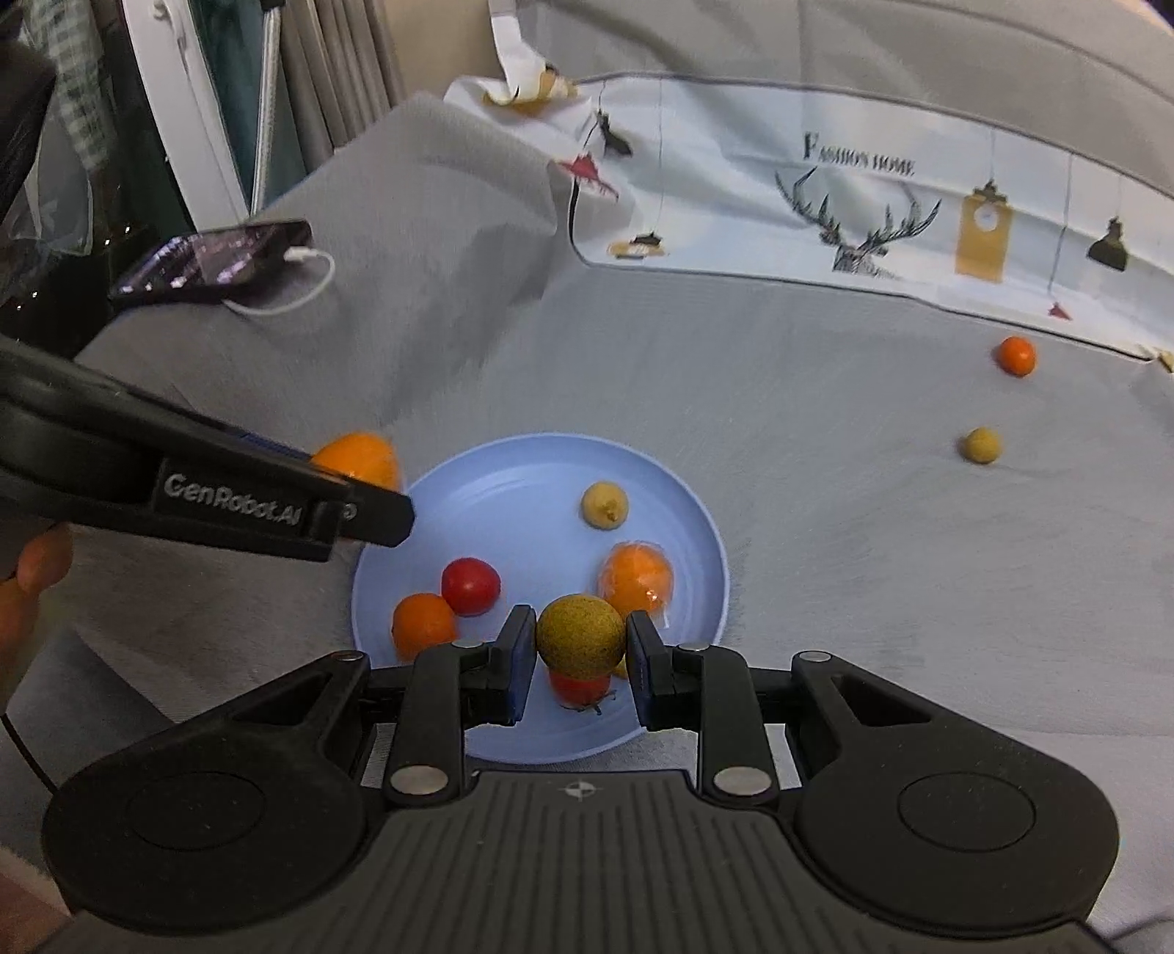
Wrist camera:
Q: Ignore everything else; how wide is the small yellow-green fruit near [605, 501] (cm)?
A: Best guess: 2.7 centimetres.
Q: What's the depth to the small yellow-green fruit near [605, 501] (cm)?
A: Maybe 31.0 centimetres.
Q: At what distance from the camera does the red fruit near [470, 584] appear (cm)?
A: Depth: 27.7 centimetres.
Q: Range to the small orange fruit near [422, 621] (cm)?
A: About 25.4 centimetres.
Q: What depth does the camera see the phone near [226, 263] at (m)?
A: That's 0.268 metres.
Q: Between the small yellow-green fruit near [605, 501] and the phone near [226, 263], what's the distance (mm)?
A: About 280 millimetres apart.
